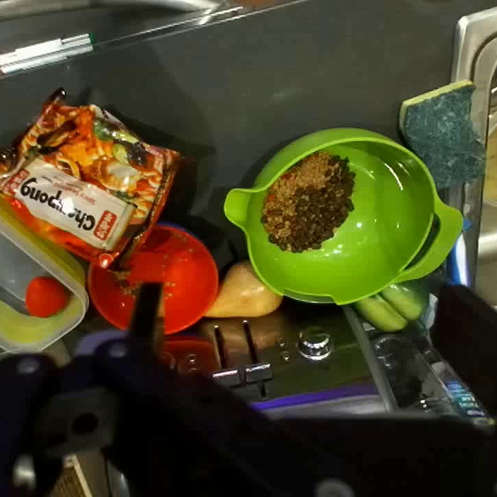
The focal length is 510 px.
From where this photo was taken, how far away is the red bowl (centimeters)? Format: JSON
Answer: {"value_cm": 56.7}
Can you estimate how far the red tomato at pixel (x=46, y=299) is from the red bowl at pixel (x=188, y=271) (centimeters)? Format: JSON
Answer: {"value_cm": 15.7}
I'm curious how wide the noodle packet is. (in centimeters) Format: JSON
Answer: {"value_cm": 14.4}
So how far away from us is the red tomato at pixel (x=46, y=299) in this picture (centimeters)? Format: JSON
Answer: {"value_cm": 55.1}
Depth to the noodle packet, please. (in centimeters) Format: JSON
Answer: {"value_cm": 46.3}
